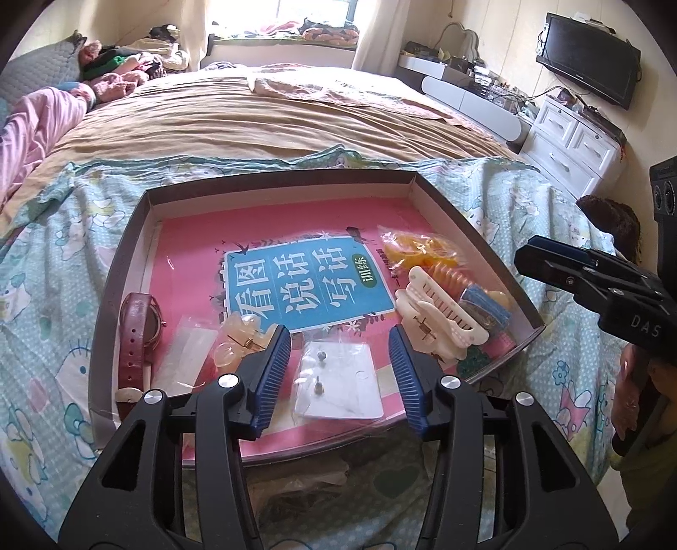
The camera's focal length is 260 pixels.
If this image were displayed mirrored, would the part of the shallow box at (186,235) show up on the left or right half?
Right.
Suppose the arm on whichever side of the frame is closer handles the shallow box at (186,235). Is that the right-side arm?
No.
